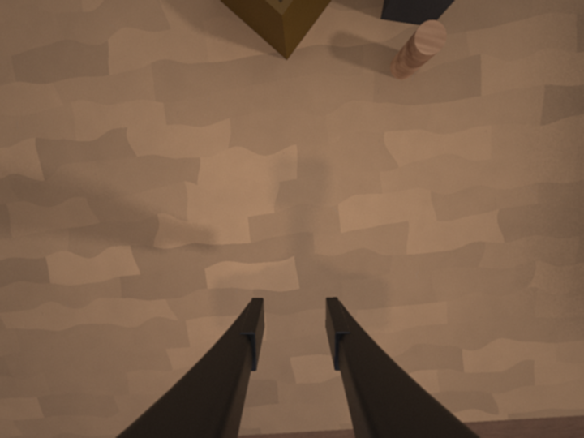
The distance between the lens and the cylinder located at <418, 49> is 15 centimetres.
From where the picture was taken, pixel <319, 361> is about 24 centimetres away.
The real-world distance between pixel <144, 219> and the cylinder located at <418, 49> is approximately 23 centimetres.
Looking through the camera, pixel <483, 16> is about 18 centimetres away.
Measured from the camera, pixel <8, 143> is 21 centimetres away.
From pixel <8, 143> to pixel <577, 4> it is 44 centimetres.
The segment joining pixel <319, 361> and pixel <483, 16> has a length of 30 centimetres.
